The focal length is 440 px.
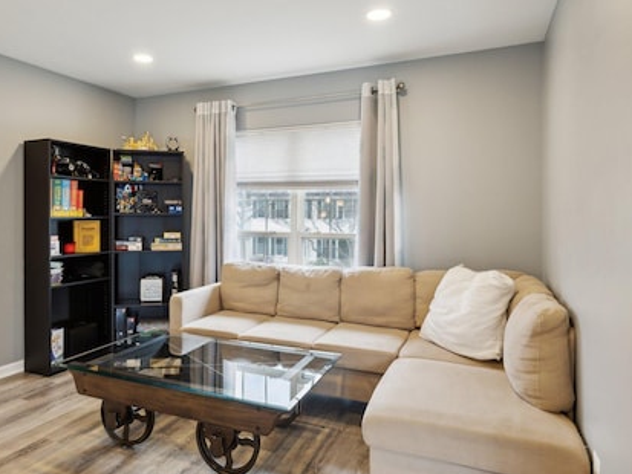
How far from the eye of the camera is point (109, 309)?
3825mm

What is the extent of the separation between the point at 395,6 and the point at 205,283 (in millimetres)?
2724

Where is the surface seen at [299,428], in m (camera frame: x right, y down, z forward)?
(-0.11, 1.12, 2.68)

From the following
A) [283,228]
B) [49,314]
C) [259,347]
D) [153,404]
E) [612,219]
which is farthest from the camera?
[283,228]

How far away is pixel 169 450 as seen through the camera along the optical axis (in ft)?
7.75

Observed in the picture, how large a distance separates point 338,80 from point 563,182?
81.0 inches

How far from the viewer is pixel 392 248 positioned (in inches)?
139

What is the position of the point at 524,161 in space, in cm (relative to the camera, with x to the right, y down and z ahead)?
(146, -55, 334)

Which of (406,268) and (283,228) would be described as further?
(283,228)

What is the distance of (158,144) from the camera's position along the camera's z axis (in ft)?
14.4

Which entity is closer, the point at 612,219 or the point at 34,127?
the point at 612,219

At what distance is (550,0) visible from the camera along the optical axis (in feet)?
8.63

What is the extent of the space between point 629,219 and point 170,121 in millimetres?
3998

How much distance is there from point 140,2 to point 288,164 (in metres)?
1.89

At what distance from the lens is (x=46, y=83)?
11.4 feet

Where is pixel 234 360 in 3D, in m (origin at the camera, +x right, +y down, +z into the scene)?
(-0.47, 0.69, 2.50)

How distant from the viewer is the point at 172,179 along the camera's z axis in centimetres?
423

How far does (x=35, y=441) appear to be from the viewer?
92.8 inches

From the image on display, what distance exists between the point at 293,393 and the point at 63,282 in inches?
97.7

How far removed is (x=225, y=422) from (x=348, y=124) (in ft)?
8.49

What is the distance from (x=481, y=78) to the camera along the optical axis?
3.41 m

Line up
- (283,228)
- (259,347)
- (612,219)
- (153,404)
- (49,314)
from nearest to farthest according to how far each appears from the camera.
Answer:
1. (612,219)
2. (153,404)
3. (259,347)
4. (49,314)
5. (283,228)

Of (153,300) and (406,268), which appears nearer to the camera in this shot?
(406,268)
